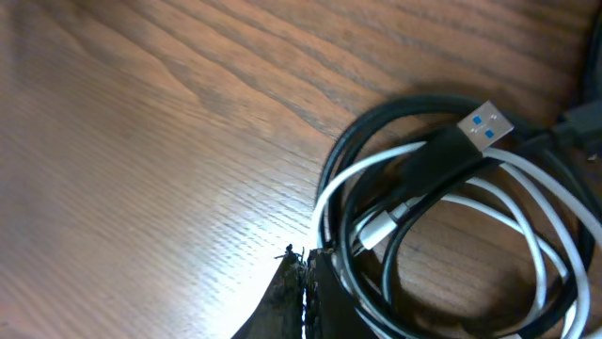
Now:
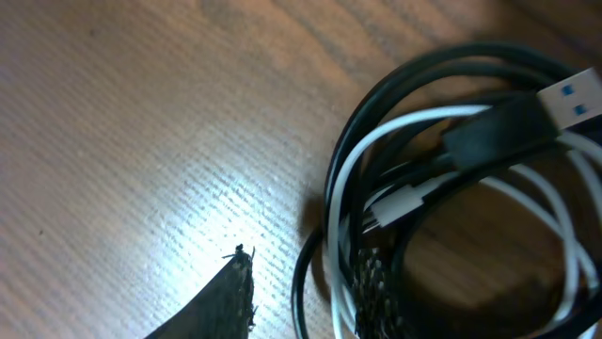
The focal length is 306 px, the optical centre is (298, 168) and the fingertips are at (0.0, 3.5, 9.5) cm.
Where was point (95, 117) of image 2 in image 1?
[138, 199]
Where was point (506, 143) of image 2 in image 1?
[445, 168]
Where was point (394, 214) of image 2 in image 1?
[376, 237]
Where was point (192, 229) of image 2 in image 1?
[223, 276]
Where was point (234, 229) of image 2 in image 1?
[257, 270]
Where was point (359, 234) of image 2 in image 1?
[352, 258]
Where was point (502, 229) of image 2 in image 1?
[472, 235]
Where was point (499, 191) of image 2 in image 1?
[461, 204]
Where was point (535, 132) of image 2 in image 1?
[463, 155]
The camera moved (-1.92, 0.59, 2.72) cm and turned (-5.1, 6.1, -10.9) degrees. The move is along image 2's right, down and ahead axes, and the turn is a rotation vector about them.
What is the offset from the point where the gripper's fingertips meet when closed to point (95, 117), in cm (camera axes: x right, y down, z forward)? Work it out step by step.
Same point in image 1: (138, 199)
Lens distortion: small
Without the rotation = (138, 199) rotated by (5.1, -6.1, 10.9) degrees = (94, 137)
Shift in y = 137 - 117 = 20 px
Pixels from centre = 137 - 168 = -31 px
Depth = (focal length × move down - pixels from centre × move ahead) / shift = (306 × 0.59 - (-31) × 2.72) / 20 = (180.54 - (-84.32)) / 20 = 264.86 / 20 = 13.2 cm
Right of the camera = (x - centre x) × depth / focal length = (95 - 298) × 13.2 / 306 = -8.8 cm
Down from the camera = (y - centre y) × depth / focal length = (117 - 168) × 13.2 / 306 = -2.2 cm
From the fingertips = (right, down, depth) - fingertips = (-8.8, -2.2, 13.2) - (0.0, 3.5, 9.5) = (-8.8, -5.7, 3.7) cm
Between the fingers? no
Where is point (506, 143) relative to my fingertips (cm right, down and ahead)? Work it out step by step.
Same point in image 1: (445, 168)
Lens distortion: small
Without the rotation = (445, 168) rotated by (5.1, -6.1, 10.9) degrees = (407, 165)
Shift in x = 407 - 506 = -99 px
Pixels from centre = 407 - 298 = 109 px
Depth = (focal length × move right - pixels from centre × move ahead) / shift = (306 × (-1.92) - 109 × 2.72) / (-99) = (-587.52 - 296.48) / (-99) = -884 / (-99) = 8.9 cm
Right of the camera = (x - centre x) × depth / focal length = (506 - 298) × 8.9 / 306 = 6.0 cm
Down from the camera = (y - centre y) × depth / focal length = (143 - 168) × 8.9 / 306 = -0.7 cm
From the fingertips = (right, down, depth) - fingertips = (6.0, -0.7, 8.9) - (0.0, 3.5, 9.5) = (6.0, -4.2, -0.6) cm
Between the fingers? no
